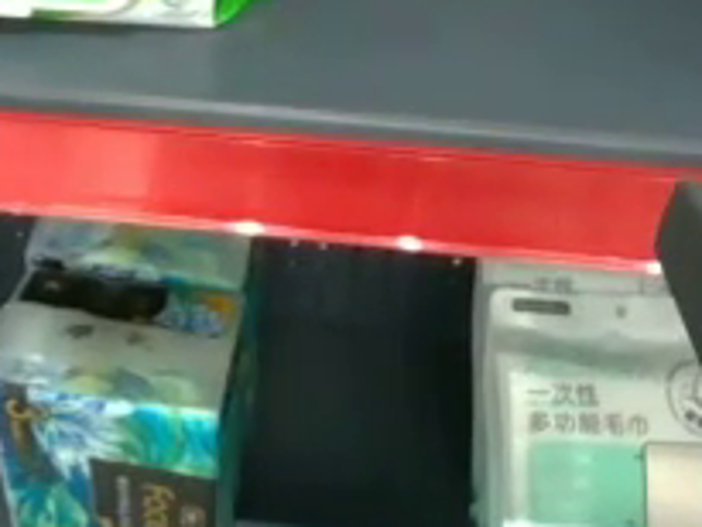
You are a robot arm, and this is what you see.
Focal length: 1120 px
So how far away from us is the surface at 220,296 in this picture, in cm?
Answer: About 63 centimetres from the camera.
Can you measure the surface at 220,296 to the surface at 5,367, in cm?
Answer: Somewhere around 13 centimetres.
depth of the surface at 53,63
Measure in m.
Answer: Somewhere near 0.43 metres.
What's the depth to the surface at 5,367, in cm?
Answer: That's 58 centimetres.
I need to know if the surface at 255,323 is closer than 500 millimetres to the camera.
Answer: Nope.
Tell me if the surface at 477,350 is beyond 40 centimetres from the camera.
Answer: Yep.
